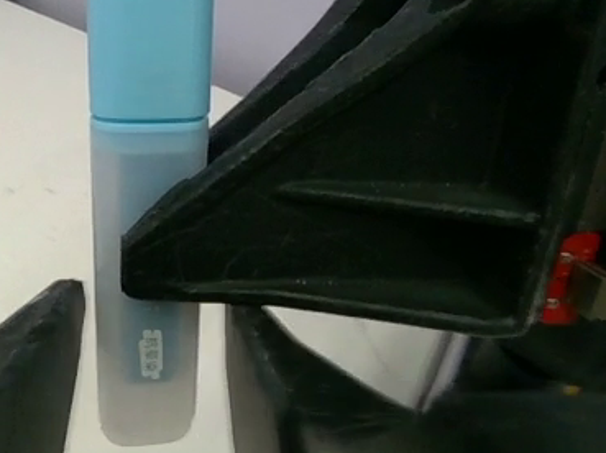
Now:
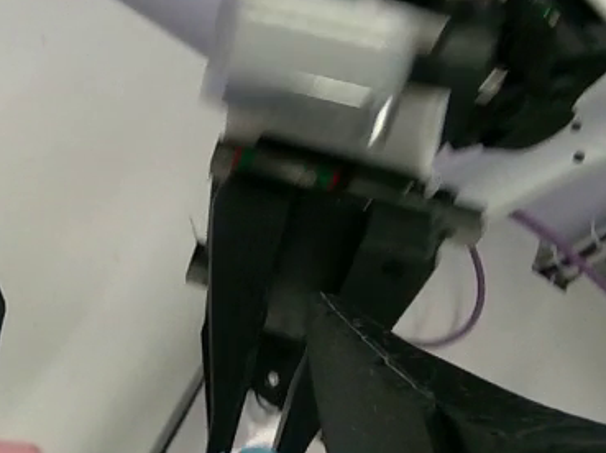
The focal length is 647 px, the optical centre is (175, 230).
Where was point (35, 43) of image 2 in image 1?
hidden
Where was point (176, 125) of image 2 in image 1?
hidden
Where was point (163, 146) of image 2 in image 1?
hidden
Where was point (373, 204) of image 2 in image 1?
moved
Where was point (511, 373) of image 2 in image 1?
out of view
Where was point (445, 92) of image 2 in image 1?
moved
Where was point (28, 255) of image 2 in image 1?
hidden
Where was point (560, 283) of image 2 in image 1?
out of view
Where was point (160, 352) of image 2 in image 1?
hidden
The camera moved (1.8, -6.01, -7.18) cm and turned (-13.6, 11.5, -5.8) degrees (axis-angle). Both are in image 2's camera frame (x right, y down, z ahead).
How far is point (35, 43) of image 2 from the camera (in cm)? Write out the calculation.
Same point in image 1: hidden, so can't triangulate
Depth by eye ≈ 70.7 cm
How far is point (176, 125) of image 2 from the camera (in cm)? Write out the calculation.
Same point in image 1: hidden, so can't triangulate
Depth by eye ≈ 70.7 cm
